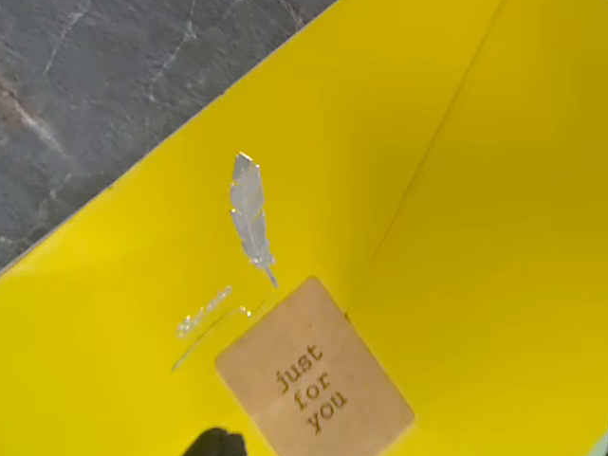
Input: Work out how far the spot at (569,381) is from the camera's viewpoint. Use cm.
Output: About 14.7 centimetres
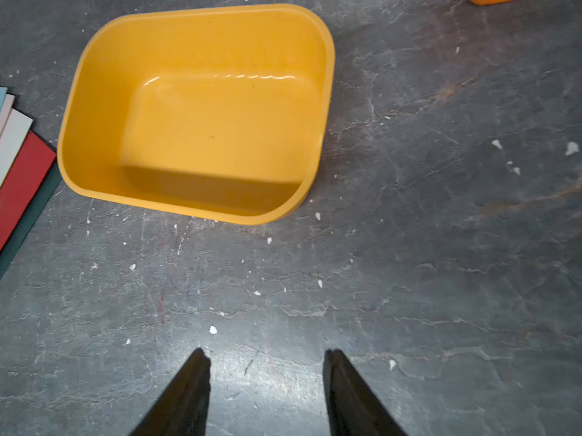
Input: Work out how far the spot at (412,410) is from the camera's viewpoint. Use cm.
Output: About 20.3 centimetres
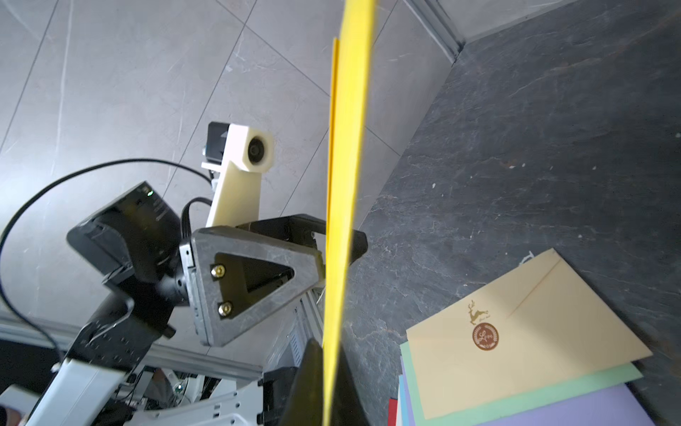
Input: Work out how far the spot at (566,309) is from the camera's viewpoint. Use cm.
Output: About 24.3 centimetres
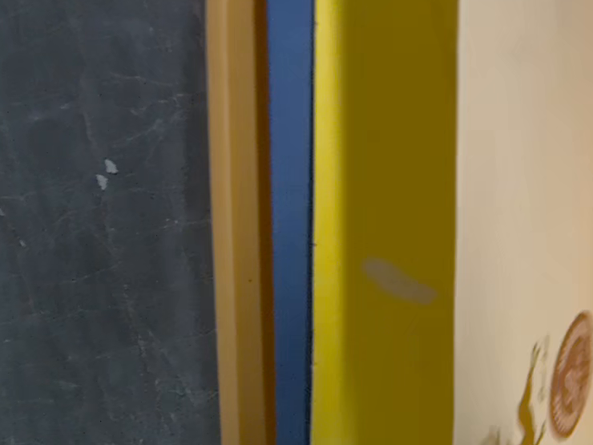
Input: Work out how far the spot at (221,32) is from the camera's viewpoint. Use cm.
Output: About 14.6 centimetres
